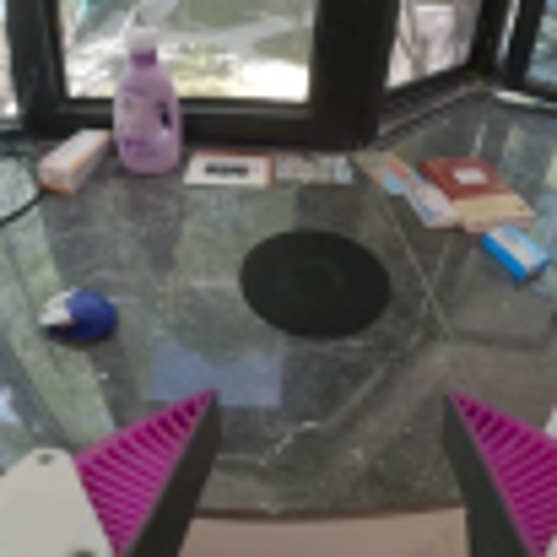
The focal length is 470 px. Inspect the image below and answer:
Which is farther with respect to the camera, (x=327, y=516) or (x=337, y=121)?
(x=337, y=121)

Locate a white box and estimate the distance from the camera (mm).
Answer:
(73, 159), 798 mm

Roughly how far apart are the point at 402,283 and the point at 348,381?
0.656 feet

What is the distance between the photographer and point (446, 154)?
99.7 centimetres

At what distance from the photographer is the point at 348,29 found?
0.764 m

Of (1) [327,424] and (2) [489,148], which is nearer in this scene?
(1) [327,424]

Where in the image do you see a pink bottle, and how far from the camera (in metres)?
[148, 110], 0.778 metres

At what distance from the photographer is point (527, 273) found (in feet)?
2.280

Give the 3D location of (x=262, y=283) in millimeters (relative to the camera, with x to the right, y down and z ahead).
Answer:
(-24, 8, 679)

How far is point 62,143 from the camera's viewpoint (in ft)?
3.008

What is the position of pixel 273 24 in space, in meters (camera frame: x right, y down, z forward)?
(-0.020, -0.484, 0.817)

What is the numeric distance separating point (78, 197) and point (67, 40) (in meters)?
0.340

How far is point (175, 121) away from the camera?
819 millimetres

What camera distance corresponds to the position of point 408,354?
23.61 inches

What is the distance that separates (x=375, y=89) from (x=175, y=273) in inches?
20.97

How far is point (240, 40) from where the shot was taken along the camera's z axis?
2.752 ft

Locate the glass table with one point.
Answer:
[213,381]

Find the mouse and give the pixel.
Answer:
(83, 316)

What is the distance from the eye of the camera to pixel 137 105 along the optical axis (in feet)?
2.517

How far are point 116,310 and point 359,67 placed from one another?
0.614 m
